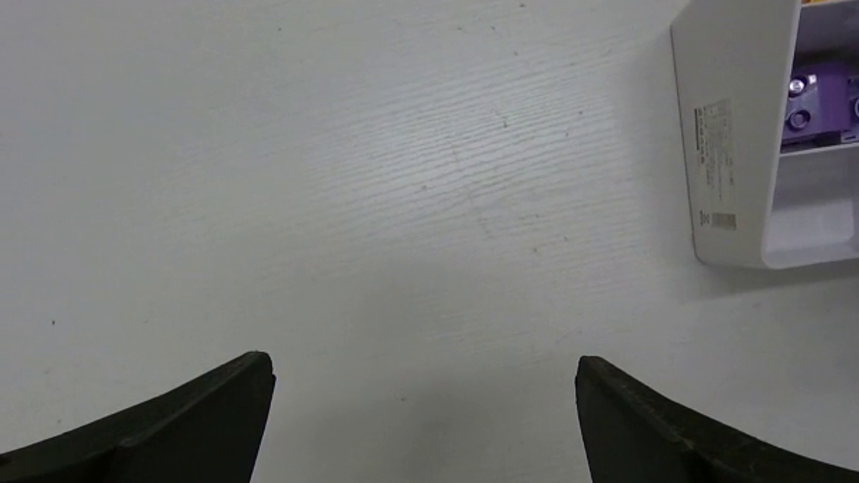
how far is the hand from the purple lego at (815, 117) at the finger tips
A rough figure will do. Answer: 24 centimeters
